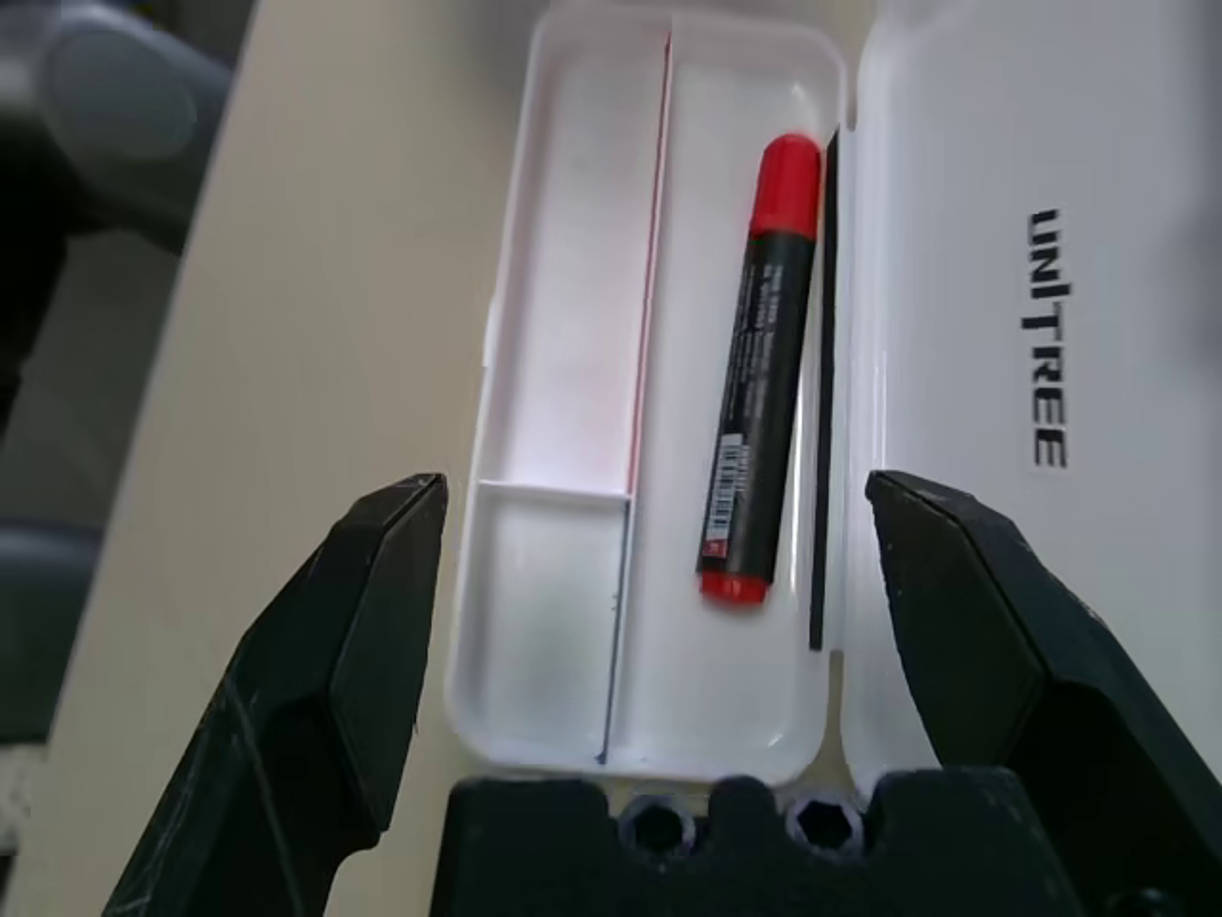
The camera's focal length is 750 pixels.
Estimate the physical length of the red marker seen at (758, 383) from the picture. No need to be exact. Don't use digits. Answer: Thirteen centimetres.
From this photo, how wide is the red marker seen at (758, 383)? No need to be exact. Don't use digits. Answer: Two centimetres.
